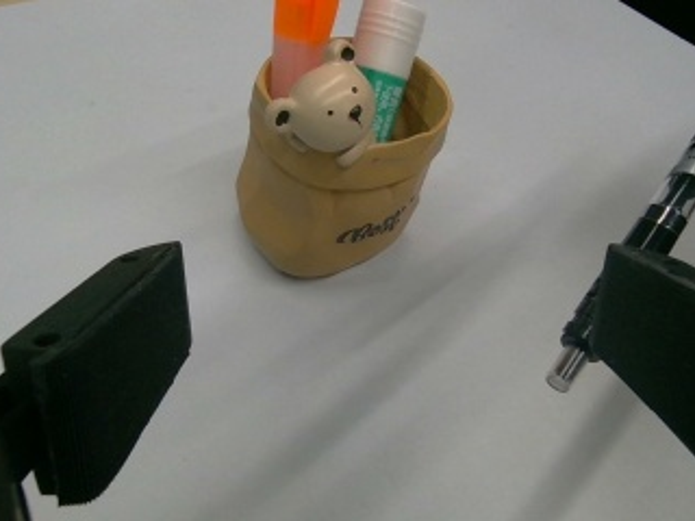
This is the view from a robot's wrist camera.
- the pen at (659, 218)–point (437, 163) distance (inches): 6.4
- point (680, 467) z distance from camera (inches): 7.6
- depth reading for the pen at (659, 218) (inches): 4.9
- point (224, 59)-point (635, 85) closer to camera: point (224, 59)
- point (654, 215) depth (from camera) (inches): 5.0
